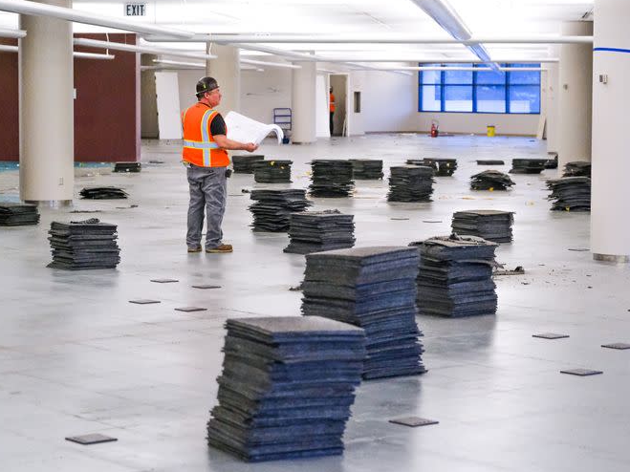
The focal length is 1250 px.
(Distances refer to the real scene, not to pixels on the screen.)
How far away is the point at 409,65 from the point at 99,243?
58.8 metres

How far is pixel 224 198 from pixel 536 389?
324 inches

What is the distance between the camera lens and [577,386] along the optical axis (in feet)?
26.3

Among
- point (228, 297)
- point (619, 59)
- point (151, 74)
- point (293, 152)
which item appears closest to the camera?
point (228, 297)

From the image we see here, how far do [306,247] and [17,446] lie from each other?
29.7ft

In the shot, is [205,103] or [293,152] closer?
[205,103]

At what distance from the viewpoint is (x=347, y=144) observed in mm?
54120

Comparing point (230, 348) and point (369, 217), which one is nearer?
point (230, 348)

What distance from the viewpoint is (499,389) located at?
7908 mm

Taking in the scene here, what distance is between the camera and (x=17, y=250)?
51.3 feet

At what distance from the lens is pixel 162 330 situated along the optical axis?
1009 centimetres

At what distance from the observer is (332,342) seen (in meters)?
6.36

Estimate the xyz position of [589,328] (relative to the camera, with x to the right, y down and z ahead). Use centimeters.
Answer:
(226, 76, 1026)

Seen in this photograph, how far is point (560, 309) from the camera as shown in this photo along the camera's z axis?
11.3 meters

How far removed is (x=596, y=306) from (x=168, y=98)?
48.6 m

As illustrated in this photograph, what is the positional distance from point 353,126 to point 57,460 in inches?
2554

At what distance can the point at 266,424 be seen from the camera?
6218 millimetres

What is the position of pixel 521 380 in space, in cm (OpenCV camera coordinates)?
(136, 95, 820)

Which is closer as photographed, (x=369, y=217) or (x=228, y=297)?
(x=228, y=297)

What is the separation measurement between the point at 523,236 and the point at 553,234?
24.1 inches

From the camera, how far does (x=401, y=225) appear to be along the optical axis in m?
19.4

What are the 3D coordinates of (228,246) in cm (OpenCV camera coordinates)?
(-107, 14, 1555)

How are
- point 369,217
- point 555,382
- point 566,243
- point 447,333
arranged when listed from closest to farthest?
point 555,382 < point 447,333 < point 566,243 < point 369,217
